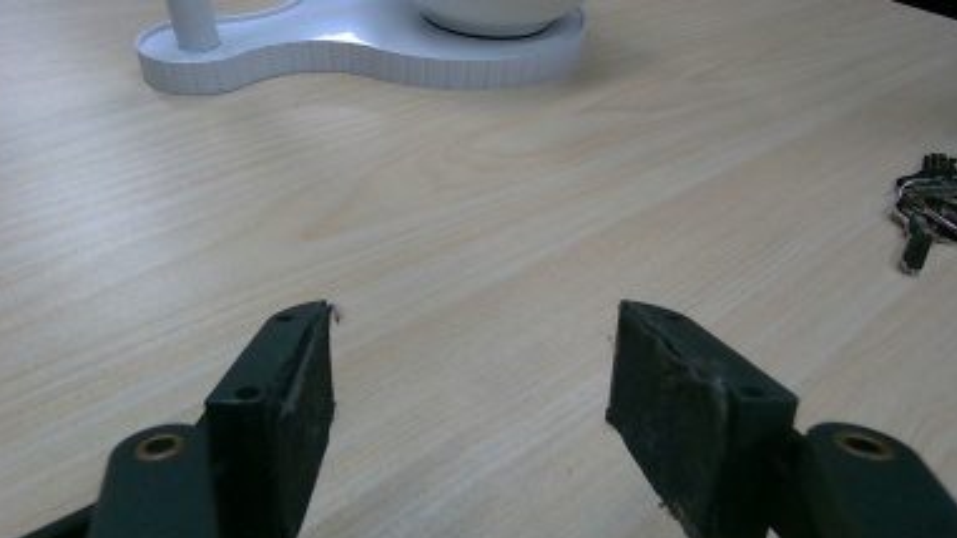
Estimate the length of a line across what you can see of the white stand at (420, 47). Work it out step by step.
Real size ≈ 22.5 cm
Edge pixels: (136, 47), (578, 47)
Size in the image = 578 − 136 = 442 px
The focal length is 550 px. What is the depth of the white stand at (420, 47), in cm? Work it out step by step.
Distance = focal length × real size / size in the image = 550 × 22.5 / 442 = 28.0 cm
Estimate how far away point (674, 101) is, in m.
0.286
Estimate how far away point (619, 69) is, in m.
0.311
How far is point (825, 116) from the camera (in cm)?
28.9
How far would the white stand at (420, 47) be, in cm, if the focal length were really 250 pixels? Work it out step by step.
Distance = focal length × real size / size in the image = 250 × 22.5 / 442 = 12.7 cm
